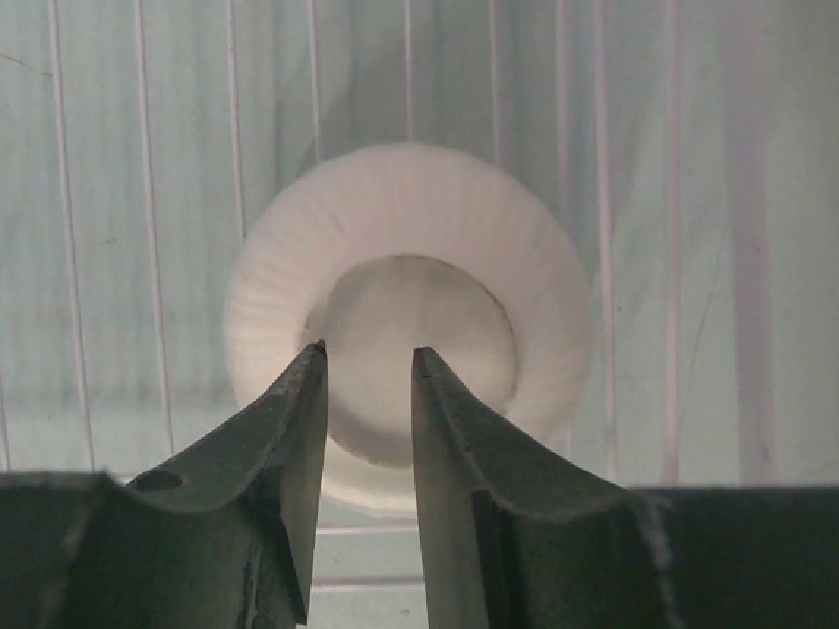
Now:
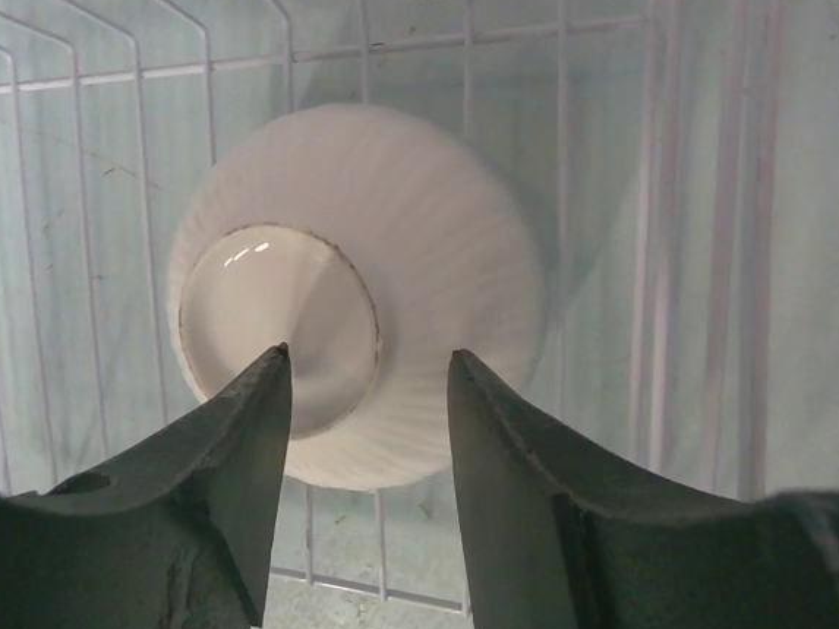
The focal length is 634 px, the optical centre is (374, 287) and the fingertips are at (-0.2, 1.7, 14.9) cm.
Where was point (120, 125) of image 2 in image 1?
[4, 6]
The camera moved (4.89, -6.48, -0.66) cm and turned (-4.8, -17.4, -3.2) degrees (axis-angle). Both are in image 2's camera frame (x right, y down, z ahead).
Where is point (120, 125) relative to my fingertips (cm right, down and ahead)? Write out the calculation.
Match in image 1: (4, 6)
Lens distortion: small
Without the rotation = (4, 6) rotated by (4.8, 17.4, 3.2) degrees = (236, -37)
Shift in y = -37 - 125 = -162 px
Pixels from centre = -37 - 287 = -324 px
Depth = (focal length * move down - pixels from centre * move ahead) / shift = (634 * (-6.48) - (-324) * (-0.66)) / (-162) = (-4108.32 - 213.84) / (-162) = -4322.16 / (-162) = 26.7 cm
Right of the camera = (x - centre x) * depth / focal length = (120 - 374) * 26.7 / 634 = -10.7 cm
Down from the camera = (y - centre y) * depth / focal length = (125 - 287) * 26.7 / 634 = -6.8 cm
Offset = (right, down, depth) - fingertips = (-10.7, -6.8, 26.7) - (-0.2, 1.7, 14.9) = (-10.5, -8.5, 11.8) cm
Between the fingers? no
